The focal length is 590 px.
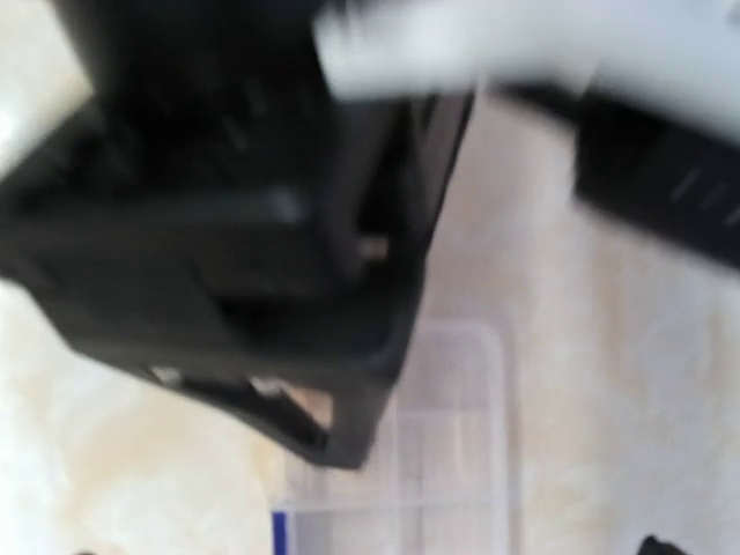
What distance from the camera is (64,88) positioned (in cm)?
18.1

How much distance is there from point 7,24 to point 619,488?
274mm

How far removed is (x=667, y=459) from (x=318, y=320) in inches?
7.04

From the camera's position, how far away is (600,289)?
0.680 ft

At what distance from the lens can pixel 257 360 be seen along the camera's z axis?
0.084 m

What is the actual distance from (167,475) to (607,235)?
0.174 meters

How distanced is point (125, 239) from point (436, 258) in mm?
137

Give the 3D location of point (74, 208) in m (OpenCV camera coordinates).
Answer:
(-0.037, -0.009, 0.070)

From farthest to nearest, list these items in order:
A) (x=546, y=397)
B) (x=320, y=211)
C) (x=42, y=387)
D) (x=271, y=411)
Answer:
1. (x=546, y=397)
2. (x=42, y=387)
3. (x=271, y=411)
4. (x=320, y=211)

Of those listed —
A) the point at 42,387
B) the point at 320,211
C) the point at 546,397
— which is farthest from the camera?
the point at 546,397

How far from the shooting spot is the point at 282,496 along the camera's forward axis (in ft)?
0.567

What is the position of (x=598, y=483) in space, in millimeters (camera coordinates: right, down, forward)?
(83, 73, 194)

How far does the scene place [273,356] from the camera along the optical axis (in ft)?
0.272

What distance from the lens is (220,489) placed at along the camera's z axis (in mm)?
170

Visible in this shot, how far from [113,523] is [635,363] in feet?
0.608

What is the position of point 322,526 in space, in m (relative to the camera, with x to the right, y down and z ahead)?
(-0.013, 0.077, 0.174)

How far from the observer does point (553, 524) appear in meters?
0.188

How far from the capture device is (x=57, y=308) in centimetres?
8.8

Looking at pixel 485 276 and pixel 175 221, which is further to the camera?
pixel 485 276

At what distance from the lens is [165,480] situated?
16.7 centimetres

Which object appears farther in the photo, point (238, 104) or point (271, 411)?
point (271, 411)

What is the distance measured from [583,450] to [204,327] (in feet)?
0.523

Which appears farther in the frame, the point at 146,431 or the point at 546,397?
the point at 546,397
